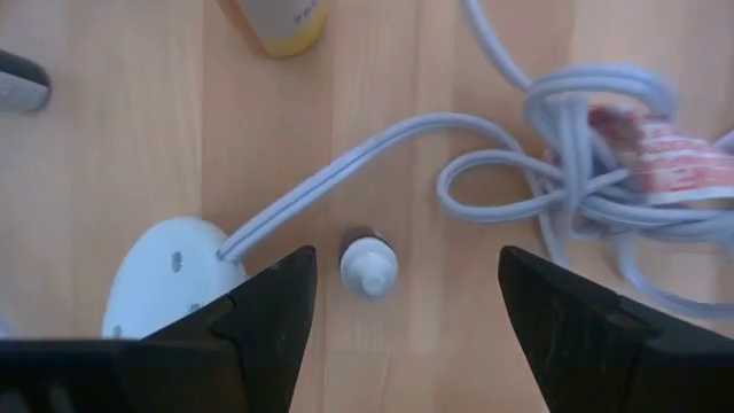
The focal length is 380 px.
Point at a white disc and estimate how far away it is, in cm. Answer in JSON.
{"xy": [161, 275], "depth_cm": 11.7}
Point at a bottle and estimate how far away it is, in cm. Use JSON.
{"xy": [368, 265], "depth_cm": 10.5}
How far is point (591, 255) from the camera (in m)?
0.153
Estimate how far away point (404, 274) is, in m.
0.149
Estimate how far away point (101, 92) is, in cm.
13.3
